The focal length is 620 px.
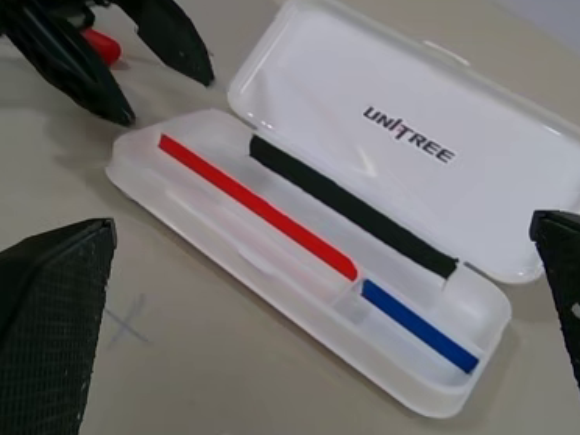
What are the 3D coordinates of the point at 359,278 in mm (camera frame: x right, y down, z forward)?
(31, 27, 284)

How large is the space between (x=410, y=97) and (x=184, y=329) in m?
0.16

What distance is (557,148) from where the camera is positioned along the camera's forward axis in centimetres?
30.3

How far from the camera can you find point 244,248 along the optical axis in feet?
0.92

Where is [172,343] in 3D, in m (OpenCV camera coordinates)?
(-0.046, 0.049, 0.244)

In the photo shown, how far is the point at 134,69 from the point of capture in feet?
1.35

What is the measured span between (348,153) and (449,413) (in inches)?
5.27

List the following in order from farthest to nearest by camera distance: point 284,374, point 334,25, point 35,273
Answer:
point 334,25 → point 284,374 → point 35,273

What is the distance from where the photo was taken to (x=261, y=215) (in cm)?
29.4

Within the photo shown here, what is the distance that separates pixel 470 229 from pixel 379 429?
11.3 centimetres

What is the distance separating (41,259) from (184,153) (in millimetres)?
238

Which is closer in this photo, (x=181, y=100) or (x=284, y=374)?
(x=284, y=374)

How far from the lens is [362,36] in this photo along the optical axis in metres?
0.32

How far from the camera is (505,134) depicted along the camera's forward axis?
0.31 meters

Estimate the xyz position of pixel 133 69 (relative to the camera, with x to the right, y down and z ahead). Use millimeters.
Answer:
(-106, -100, 410)

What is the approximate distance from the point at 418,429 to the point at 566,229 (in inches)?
6.69

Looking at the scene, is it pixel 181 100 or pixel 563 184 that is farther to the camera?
pixel 181 100

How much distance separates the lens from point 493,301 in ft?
0.97

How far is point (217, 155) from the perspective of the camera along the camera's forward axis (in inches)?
12.69

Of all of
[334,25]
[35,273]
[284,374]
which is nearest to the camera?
[35,273]

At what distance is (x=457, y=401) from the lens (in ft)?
0.80

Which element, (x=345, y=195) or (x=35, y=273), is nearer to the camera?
(x=35, y=273)

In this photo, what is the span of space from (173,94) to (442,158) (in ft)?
0.61
